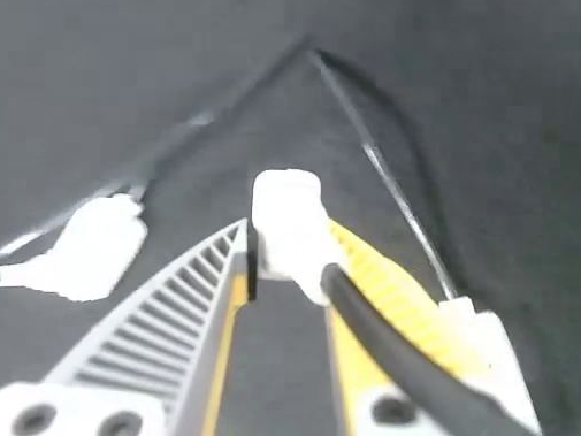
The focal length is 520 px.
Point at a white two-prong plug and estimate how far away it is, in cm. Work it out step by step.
Pixel: (285, 199)
Endpoints: (260, 243), (332, 233)
Span in pixels = √((332 - 260)² + (243 - 233)²) = 73 px
Physical span ≈ 1.8 cm
Depth = focal length · physical span / span in pixels = 520 · 1.8 / 73 = 12.8 cm
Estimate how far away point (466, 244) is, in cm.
21.6
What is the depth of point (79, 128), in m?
0.31
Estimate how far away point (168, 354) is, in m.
0.09
